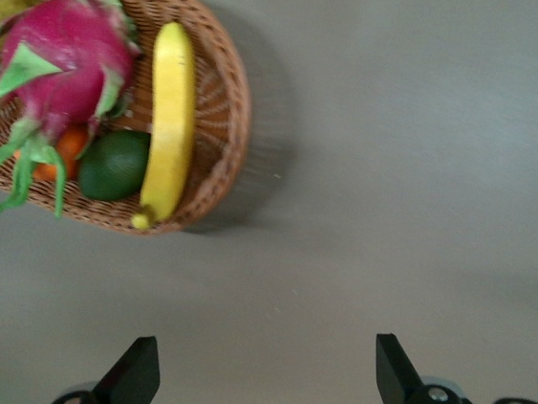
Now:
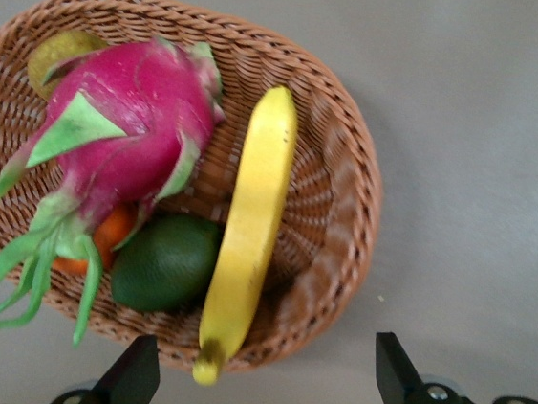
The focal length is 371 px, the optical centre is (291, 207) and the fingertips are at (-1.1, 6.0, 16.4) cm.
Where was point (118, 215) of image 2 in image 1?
[74, 134]
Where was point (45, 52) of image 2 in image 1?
out of view
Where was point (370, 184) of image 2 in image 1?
[241, 88]
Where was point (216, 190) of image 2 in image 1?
[147, 110]
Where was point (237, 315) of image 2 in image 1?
[165, 191]
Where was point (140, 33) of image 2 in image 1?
out of view
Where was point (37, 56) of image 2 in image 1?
out of view
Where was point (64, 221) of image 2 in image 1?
[32, 136]
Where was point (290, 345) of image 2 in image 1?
[204, 208]
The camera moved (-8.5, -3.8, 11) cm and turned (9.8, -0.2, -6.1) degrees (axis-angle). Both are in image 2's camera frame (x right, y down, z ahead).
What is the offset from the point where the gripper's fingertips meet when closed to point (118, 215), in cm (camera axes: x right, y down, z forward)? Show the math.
Match in image 1: (74, 134)
Lens distortion: small
Corrected for the turn = (74, 134) rotated by (-9.8, 0.2, 6.1) degrees = (86, 176)
Shift in y = 176 - 215 = -39 px
Pixels from centre = 176 - 207 = -31 px
Depth = (focal length × move down - pixels from centre × move ahead) / shift = (371 × (-3.8) - (-31) × 11) / (-39) = (-1409.8 - (-341)) / (-39) = -1068.8 / (-39) = 27.4 cm
Right of the camera = (x - centre x) × depth / focal length = (118 - 291) × 27.4 / 371 = -12.8 cm
Down from the camera = (y - centre y) × depth / focal length = (215 - 207) × 27.4 / 371 = 0.6 cm
From the fingertips = (right, down, depth) - fingertips = (-12.8, 0.6, 27.4) - (-1.1, 6.0, 16.4) = (-11.7, -5.4, 11.0) cm
Between the fingers? no
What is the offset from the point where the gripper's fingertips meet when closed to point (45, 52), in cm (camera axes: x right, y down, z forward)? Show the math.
Match in image 1: out of view, so can't triangulate
Depth ≈ 27.1 cm
Right of the camera ≈ -18.2 cm
Down from the camera ≈ -11.5 cm
From the fingertips = (right, down, depth) - fingertips = (-18.2, -11.5, 27.1) - (-1.1, 6.0, 16.4) = (-17.1, -17.5, 10.7) cm
Between the fingers? no
